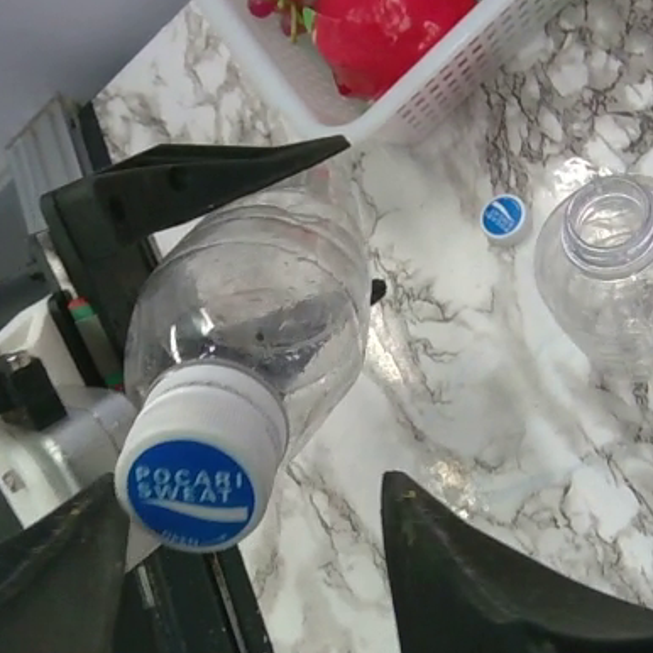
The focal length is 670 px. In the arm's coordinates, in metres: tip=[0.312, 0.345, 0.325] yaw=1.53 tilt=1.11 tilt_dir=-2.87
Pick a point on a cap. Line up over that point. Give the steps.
Cap: at (203, 449)
Where the gripper would land: (254, 485)
Gap right in the image ≈ 0.010 m, after correcting for the viewing angle (in raw pixels, the point is left of the landing spot)
Gap up in the image ≈ 0.006 m
Image right, in the arm's axes = (cos(yaw), sin(yaw)) = (cos(1.53), sin(1.53)) = (0.041, 0.999)
Image up, in the arm's axes = (-sin(yaw), cos(yaw)) = (-0.999, 0.041)
Move = gap right × image right + gap up × image up = 0.010 × (0.041, 0.999) + 0.006 × (-0.999, 0.041) = (-0.006, 0.010) m
New position = tip + move = (0.312, 0.345) + (-0.006, 0.010) = (0.306, 0.355) m
Distance to move = √((-0.006)² + 0.010²) = 0.012 m
Lined up before the move (within 0.02 m)? 0.012 < 0.02, so yes
